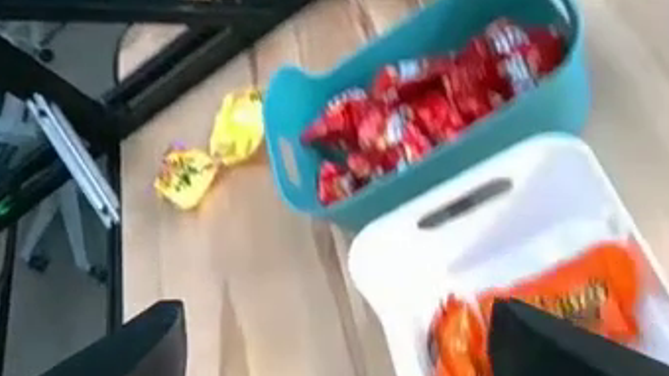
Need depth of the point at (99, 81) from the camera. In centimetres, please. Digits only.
70.1
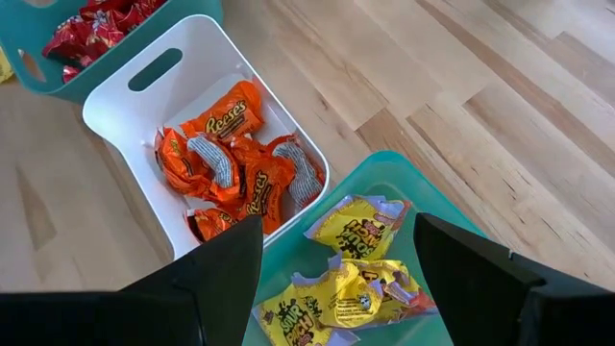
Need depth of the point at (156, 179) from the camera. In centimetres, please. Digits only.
28.9
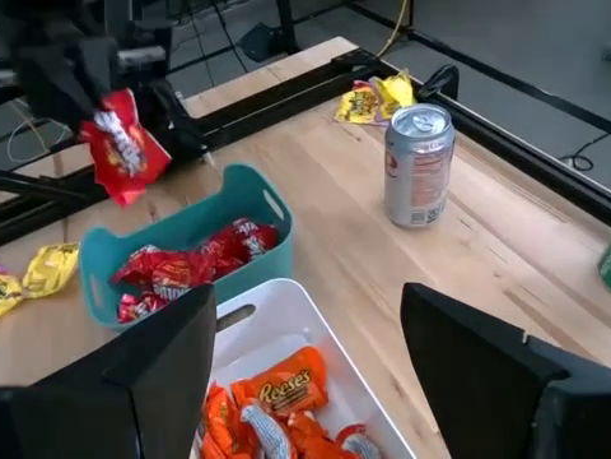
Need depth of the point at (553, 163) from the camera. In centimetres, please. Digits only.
48.2
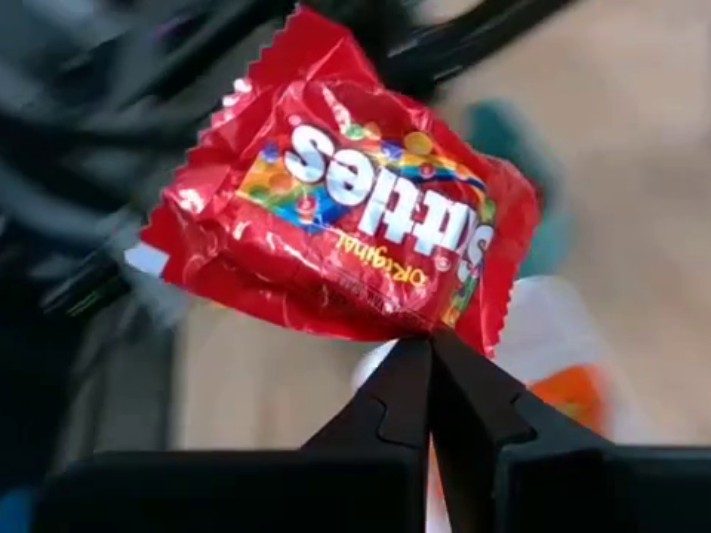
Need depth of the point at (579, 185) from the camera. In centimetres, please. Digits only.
38.2
